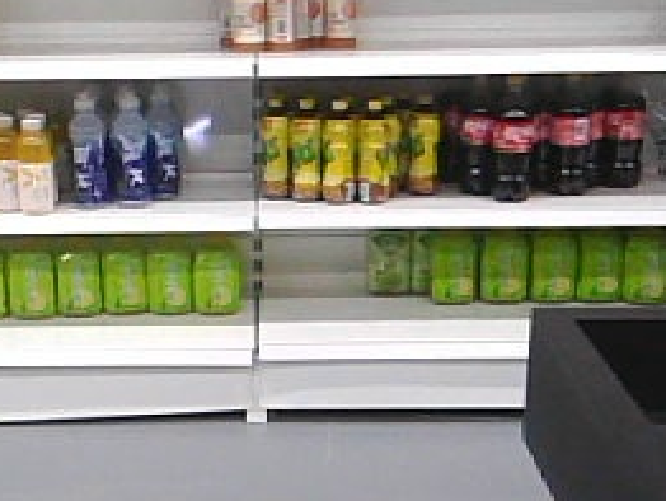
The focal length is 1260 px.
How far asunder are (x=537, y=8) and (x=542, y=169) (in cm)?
35.3

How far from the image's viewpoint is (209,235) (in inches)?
100.94

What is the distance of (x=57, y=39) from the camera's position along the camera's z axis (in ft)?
8.480

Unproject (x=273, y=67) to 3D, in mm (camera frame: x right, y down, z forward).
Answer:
(-114, -340, 2351)

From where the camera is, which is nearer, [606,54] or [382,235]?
[606,54]

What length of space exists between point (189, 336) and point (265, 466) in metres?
0.343

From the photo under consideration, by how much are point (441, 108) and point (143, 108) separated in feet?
1.940

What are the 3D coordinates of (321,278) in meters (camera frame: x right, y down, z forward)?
(-0.027, 0.062, 2.738)

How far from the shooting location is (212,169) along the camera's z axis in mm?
2706

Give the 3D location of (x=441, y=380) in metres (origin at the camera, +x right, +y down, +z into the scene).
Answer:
(0.207, 0.253, 2.443)

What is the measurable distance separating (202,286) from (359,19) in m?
0.635

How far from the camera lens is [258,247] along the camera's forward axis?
106.01 inches

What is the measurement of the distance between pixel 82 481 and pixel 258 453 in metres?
0.329

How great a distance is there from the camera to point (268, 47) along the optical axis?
2425 millimetres

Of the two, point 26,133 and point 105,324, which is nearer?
point 26,133

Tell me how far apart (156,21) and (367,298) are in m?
0.728

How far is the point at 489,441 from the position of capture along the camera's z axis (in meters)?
2.379

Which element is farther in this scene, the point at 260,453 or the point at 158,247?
the point at 158,247

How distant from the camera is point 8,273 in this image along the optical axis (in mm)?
2509

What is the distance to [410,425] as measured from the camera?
7.992 feet

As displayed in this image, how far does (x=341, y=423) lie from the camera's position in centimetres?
244.3
